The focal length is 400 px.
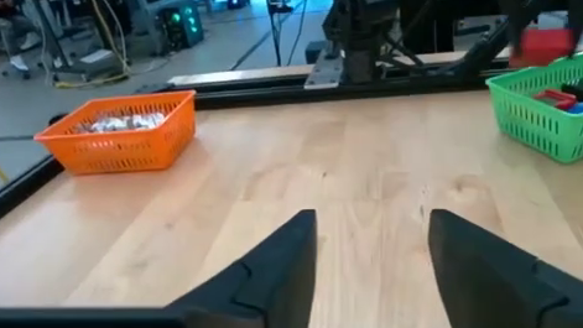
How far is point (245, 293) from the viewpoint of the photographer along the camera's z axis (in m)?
0.064

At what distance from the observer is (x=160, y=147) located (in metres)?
0.463

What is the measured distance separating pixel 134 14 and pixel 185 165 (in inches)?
155.60

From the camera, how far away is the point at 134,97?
54.5 centimetres

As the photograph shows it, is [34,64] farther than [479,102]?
Yes

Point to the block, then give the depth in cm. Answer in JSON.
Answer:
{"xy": [544, 46], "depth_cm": 28.8}

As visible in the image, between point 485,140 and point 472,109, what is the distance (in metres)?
0.077

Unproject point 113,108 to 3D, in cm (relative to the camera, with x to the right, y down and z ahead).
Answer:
(-23.4, -7.4, 55.4)

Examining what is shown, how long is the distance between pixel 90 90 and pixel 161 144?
3434 millimetres

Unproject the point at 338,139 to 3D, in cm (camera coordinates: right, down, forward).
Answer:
(5.5, -2.9, 46.4)

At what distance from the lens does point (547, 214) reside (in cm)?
29.3

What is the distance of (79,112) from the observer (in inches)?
21.16

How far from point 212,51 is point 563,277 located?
3.840 meters

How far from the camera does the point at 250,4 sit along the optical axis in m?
4.767

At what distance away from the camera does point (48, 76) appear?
12.993ft

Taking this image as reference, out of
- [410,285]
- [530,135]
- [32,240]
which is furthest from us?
[32,240]

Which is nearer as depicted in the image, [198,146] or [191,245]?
[191,245]

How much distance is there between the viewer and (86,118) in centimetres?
53.9
